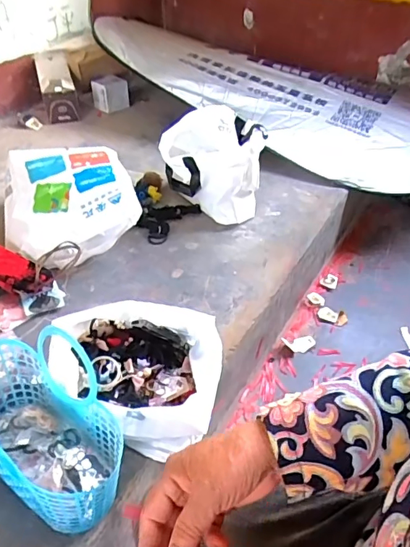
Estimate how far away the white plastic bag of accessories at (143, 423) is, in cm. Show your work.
Edge pixels: (48, 365), (222, 365)
Physical span: about 27.8 cm
Apparent span = 222 - 48 = 174 px
Focal length: about 470 px
Distance from the camera = focal length * physical span / apparent span = 470 * 27.8 / 174 = 75.1 cm
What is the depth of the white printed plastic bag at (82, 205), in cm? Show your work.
Edge pixels: (4, 210), (142, 210)
Physical span: about 32.4 cm
Apparent span = 142 - 4 = 138 px
Distance from the camera = focal length * physical span / apparent span = 470 * 32.4 / 138 = 110.3 cm
